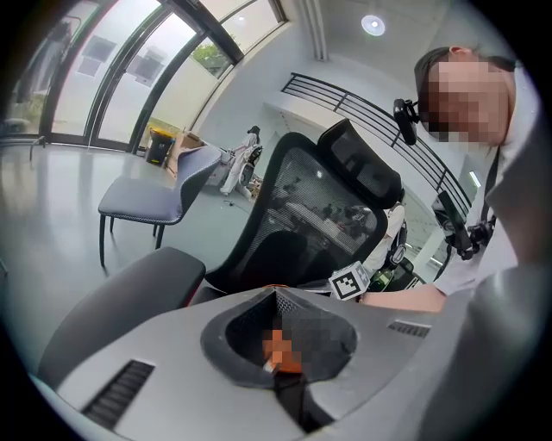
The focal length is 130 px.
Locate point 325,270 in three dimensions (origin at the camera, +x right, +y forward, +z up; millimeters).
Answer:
(179, 427, -182)

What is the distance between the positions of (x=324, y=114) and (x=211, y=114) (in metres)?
2.364

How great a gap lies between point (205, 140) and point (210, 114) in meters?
0.550

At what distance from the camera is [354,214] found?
428 millimetres

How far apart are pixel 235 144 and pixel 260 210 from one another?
3.476 meters

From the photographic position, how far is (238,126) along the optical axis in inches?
107.44

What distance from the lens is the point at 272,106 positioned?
105.08 inches

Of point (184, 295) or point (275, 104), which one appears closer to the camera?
point (184, 295)

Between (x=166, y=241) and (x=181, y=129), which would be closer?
(x=166, y=241)

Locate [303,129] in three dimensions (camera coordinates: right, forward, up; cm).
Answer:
(89.5, 362.1, 288.0)

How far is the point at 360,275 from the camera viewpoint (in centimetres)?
26.7

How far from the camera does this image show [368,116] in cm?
213.8

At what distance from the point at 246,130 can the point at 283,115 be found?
1.525m

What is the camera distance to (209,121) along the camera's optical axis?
2.071 meters

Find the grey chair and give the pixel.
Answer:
(146, 197)

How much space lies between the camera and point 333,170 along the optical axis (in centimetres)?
38.8

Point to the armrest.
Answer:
[120, 296]

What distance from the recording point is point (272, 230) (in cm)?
36.8
